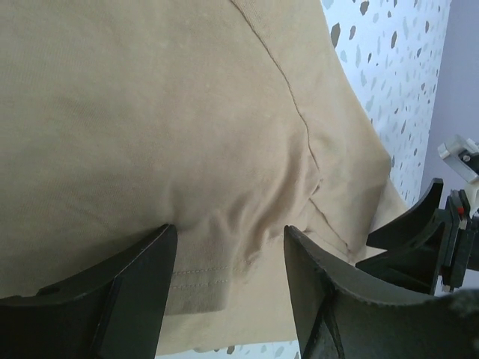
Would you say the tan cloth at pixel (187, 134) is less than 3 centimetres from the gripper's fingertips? nope
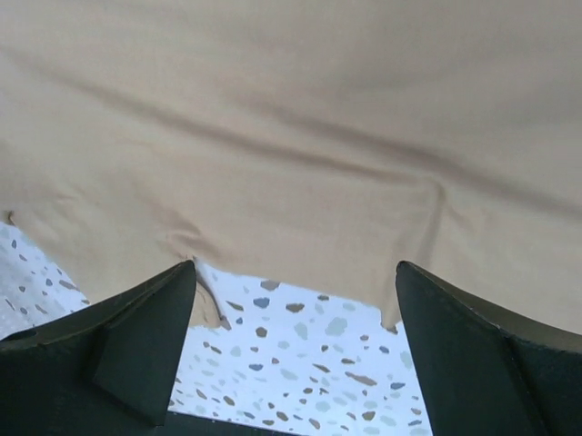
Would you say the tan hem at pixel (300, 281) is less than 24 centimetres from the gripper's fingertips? yep
